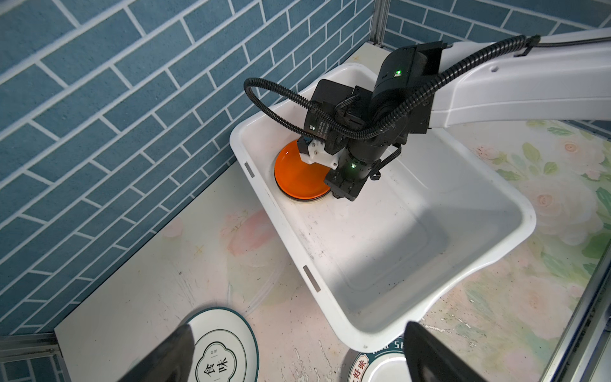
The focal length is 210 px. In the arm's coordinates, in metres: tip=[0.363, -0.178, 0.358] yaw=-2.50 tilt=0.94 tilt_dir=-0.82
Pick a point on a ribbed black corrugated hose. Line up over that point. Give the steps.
Ribbed black corrugated hose: pixel (512, 44)
Going straight down, the gripper lands at: (320, 327)
Gap right in the picture ≈ 0.180 m
Gap up in the picture ≈ 0.198 m
Picture right, in the arm's axes = (cos(yaw), sin(yaw)) = (cos(-2.50), sin(-2.50)) = (-0.801, -0.598)
Picture up, in the arm's axes = (-sin(yaw), cos(yaw)) = (0.598, -0.801)
Move = gap right × picture right + gap up × picture up = 0.180 × (-0.801, -0.598) + 0.198 × (0.598, -0.801) = (-0.026, -0.266) m
New position = tip + move = (0.363, -0.178) + (-0.026, -0.266) = (0.337, -0.444) m
Distance to move = √((-0.026)² + (-0.266)²) = 0.267 m
Lined up before moving (within 0.02 m)? 0.267 ≥ 0.02, so no
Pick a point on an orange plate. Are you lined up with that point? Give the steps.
Orange plate: pixel (300, 178)
Going straight down, the gripper lands at: (320, 327)
Gap right in the picture ≈ -0.032 m
Gap up in the picture ≈ 0.287 m
Picture right, in the arm's axes = (cos(yaw), sin(yaw)) = (cos(-2.50), sin(-2.50)) = (-0.801, -0.598)
Picture up, in the arm's axes = (-sin(yaw), cos(yaw)) = (0.598, -0.801)
Move = gap right × picture right + gap up × picture up = -0.032 × (-0.801, -0.598) + 0.287 × (0.598, -0.801) = (0.197, -0.211) m
New position = tip + move = (0.363, -0.178) + (0.197, -0.211) = (0.560, -0.389) m
Distance to move = √(0.197² + (-0.211)²) = 0.289 m
Lined up (within 0.02 m)? 0.289 ≥ 0.02, so no
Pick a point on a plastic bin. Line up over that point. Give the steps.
Plastic bin: pixel (382, 251)
Going straight down, the gripper lands at: (320, 327)
Gap right in the picture ≈ 0.133 m
Gap up in the picture ≈ 0.126 m
Picture right, in the arm's axes = (cos(yaw), sin(yaw)) = (cos(-2.50), sin(-2.50)) = (-0.801, -0.598)
Picture up, in the arm's axes = (-sin(yaw), cos(yaw)) = (0.598, -0.801)
Move = gap right × picture right + gap up × picture up = 0.133 × (-0.801, -0.598) + 0.126 × (0.598, -0.801) = (-0.031, -0.180) m
New position = tip + move = (0.363, -0.178) + (-0.031, -0.180) = (0.332, -0.358) m
Distance to move = √((-0.031)² + (-0.180)²) = 0.183 m
Lined up before moving (within 0.02 m)? 0.183 ≥ 0.02, so no
